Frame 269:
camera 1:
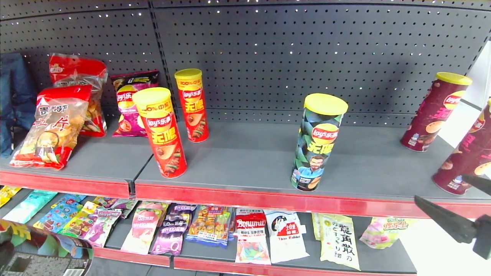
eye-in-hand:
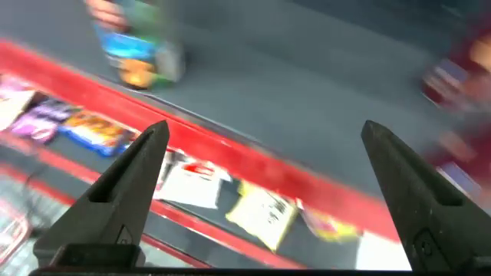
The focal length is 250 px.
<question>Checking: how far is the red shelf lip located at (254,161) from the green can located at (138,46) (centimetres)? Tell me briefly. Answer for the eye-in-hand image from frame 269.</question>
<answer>Looks like 14.7 cm.</answer>
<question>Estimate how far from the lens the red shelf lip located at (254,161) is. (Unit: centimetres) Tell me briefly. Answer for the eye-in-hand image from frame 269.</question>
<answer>25.3 cm.</answer>
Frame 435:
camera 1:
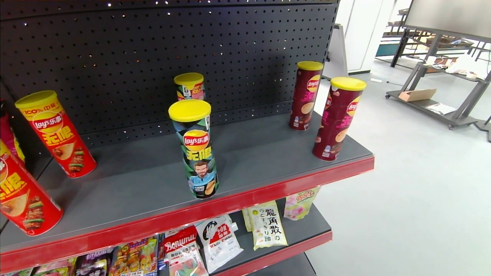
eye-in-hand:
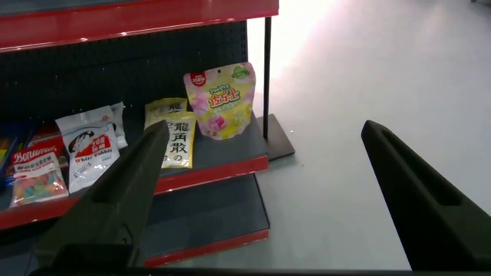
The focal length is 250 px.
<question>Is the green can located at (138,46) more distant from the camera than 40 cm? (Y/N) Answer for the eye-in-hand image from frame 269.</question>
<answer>N.</answer>
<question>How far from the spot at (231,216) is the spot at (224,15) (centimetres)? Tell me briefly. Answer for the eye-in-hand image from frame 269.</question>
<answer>Close to 44.9 cm.</answer>
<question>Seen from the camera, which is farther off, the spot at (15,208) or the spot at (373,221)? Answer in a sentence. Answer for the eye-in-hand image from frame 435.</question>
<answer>The spot at (373,221) sits farther back.</answer>
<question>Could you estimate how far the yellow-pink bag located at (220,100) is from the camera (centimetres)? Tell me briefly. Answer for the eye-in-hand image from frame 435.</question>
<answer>About 63.2 cm.</answer>
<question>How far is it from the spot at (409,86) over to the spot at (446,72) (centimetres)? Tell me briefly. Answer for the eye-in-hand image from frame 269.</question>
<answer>approx 4.7 cm</answer>
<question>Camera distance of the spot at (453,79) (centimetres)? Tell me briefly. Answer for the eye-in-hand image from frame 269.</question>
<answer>Around 30.3 cm.</answer>
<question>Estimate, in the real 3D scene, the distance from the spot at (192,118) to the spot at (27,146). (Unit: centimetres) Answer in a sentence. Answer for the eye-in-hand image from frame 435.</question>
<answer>I'd say 46.5 cm.</answer>
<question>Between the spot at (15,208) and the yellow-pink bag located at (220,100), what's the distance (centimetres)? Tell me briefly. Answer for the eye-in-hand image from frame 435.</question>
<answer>Estimated: 55.6 cm.</answer>
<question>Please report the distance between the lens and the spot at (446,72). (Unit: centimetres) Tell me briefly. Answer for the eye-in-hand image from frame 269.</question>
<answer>Maybe 30.9 cm.</answer>
